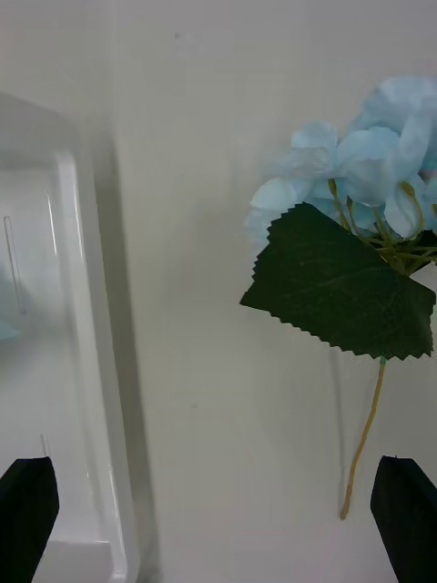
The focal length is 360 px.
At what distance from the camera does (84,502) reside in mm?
303

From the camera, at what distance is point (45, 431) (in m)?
0.294

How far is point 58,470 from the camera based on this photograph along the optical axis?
30.0 centimetres

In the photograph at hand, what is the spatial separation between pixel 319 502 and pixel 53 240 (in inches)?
12.06

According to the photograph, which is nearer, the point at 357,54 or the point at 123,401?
the point at 357,54

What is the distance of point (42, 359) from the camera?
28.2 centimetres

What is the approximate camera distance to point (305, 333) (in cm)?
27.6

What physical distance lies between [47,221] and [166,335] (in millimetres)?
121

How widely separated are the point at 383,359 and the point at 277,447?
0.370ft

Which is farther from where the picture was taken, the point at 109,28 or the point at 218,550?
the point at 218,550

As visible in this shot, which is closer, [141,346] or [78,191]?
[78,191]

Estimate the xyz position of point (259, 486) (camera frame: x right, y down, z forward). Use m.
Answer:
(0.037, 0.168, 0.305)

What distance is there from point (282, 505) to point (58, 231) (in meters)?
0.291

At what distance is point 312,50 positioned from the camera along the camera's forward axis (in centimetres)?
23.4

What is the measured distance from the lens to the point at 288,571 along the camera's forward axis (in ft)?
1.056

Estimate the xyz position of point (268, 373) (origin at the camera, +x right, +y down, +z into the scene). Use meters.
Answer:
(0.041, 0.065, 0.284)

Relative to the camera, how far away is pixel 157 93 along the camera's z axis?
0.247m

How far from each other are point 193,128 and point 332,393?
0.740 ft

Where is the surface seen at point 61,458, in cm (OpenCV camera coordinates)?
(-13.0, 14.1, 29.8)

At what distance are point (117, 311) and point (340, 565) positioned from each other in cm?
29.9

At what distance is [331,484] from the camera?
300 millimetres
